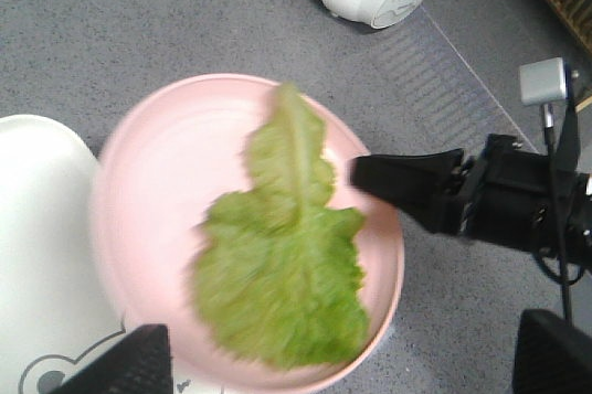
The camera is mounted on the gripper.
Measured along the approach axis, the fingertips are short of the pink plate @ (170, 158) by 208 millimeters.
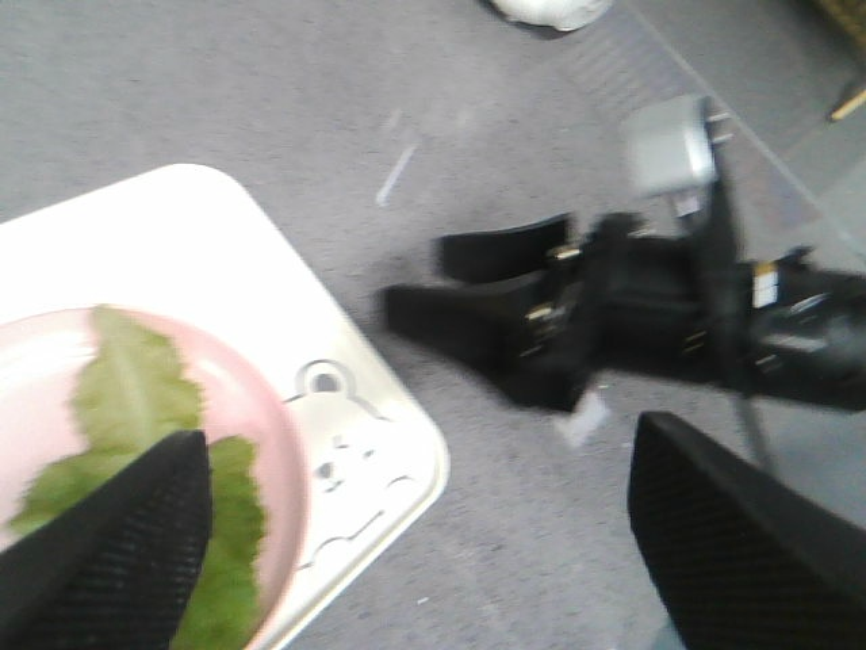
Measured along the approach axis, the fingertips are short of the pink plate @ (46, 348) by 223 millimeters.
